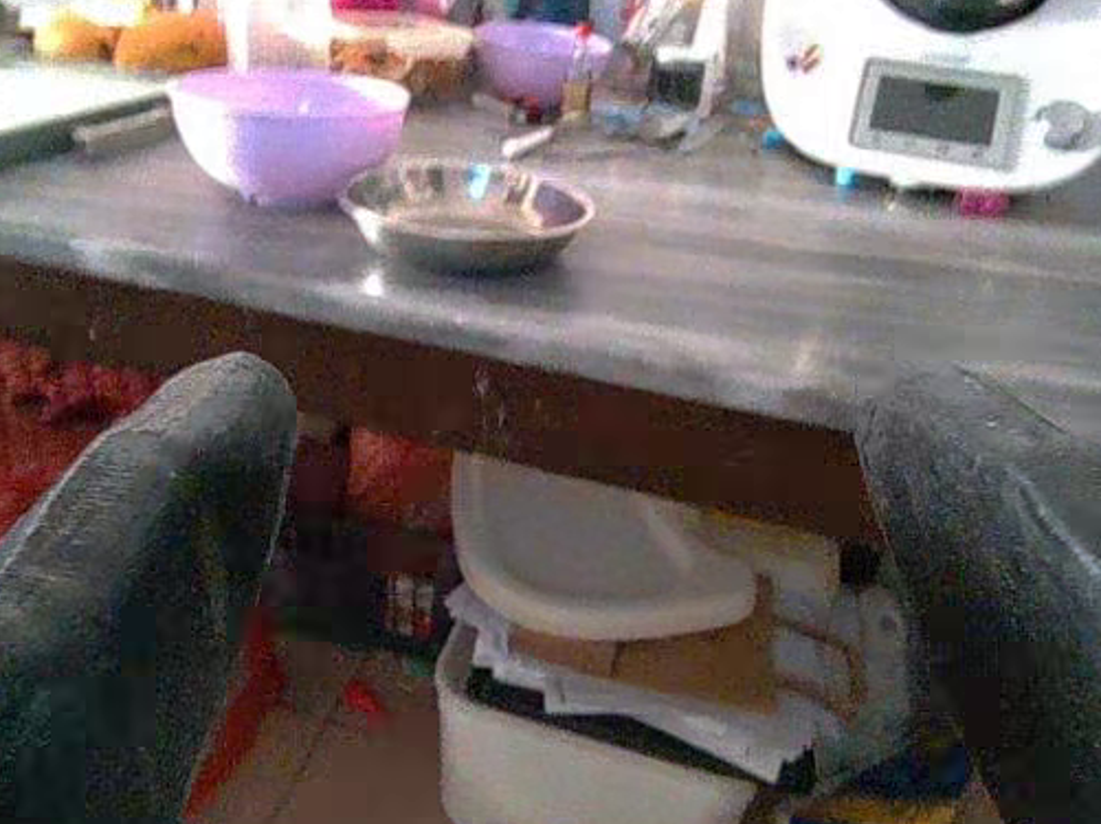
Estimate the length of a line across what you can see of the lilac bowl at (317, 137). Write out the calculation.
Physical size ≈ 12.7 cm
Opposite edges: (179, 137), (401, 137)
Size in the image = 401 - 179 = 222 px
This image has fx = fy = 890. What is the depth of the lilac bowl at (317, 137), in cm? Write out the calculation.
Depth = focal length · physical size / size in the image = 890 · 12.7 / 222 = 50.9 cm
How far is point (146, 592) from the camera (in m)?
0.06
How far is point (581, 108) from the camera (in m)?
0.83
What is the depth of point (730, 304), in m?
0.46
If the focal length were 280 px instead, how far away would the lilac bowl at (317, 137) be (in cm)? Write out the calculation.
Depth = focal length · physical size / size in the image = 280 · 12.7 / 222 = 16.0 cm
